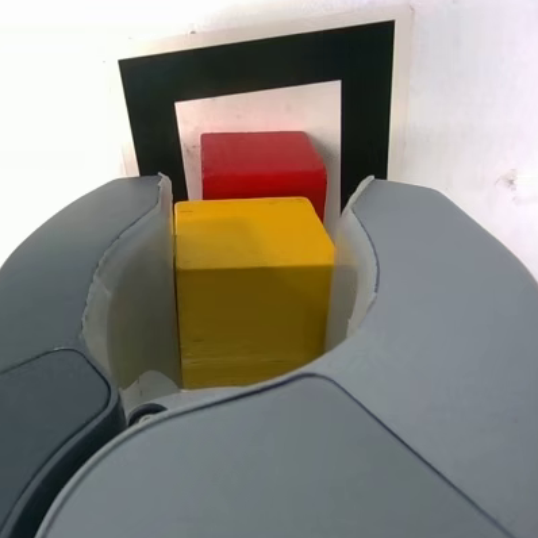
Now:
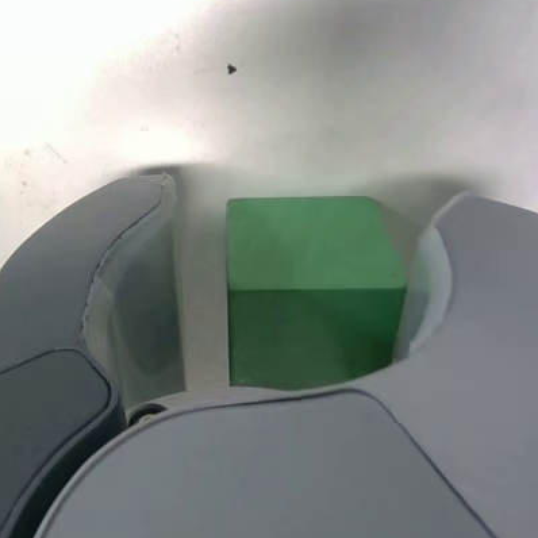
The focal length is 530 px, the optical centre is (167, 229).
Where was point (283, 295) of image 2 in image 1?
moved
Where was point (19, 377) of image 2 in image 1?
on the gripper
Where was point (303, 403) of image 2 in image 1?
on the gripper
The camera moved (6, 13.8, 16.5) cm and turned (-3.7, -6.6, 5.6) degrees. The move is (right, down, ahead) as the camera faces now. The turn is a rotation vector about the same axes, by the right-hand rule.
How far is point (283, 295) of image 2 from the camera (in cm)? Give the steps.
Match in image 1: it moved, so can't triangulate
Depth by eye ≈ 11.2 cm
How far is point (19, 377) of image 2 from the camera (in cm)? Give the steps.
Match in image 1: it moves with the camera, so can't triangulate
Depth by eye ≈ 7.3 cm
